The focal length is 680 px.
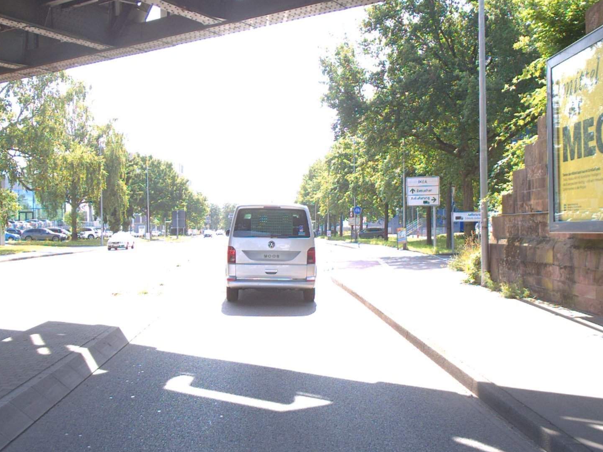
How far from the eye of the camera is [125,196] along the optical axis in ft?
261

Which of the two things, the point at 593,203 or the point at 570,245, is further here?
the point at 570,245

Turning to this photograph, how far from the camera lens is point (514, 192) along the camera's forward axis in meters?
14.0

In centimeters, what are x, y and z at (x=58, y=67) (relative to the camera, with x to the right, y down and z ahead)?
(-564, -352, 1557)

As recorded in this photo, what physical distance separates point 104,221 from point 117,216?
21.5ft

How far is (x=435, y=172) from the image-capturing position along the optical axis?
4021 cm

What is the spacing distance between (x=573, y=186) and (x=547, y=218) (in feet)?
3.47

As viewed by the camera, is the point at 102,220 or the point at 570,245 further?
the point at 102,220

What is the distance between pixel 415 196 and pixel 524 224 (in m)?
21.1

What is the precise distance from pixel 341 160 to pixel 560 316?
63.2 metres

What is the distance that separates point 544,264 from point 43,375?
9207 millimetres

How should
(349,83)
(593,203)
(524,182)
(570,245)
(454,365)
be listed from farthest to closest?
(349,83) → (524,182) → (570,245) → (593,203) → (454,365)

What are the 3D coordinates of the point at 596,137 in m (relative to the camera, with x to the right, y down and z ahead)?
(4.29, -1.23, 9.98)

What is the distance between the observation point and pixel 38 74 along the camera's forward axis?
15737 millimetres

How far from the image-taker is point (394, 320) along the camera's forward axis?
1064 centimetres

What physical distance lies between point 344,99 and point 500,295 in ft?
73.1

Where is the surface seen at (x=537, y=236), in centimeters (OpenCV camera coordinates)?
(446, 20, 1294)

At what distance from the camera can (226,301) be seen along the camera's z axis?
13.2 metres

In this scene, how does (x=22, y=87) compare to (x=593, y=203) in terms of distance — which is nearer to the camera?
(x=593, y=203)

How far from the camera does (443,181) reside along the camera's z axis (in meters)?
41.2

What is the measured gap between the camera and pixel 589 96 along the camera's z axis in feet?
33.5

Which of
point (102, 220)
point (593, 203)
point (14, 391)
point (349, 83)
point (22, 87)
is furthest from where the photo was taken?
point (102, 220)

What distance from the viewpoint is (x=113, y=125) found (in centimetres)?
7148
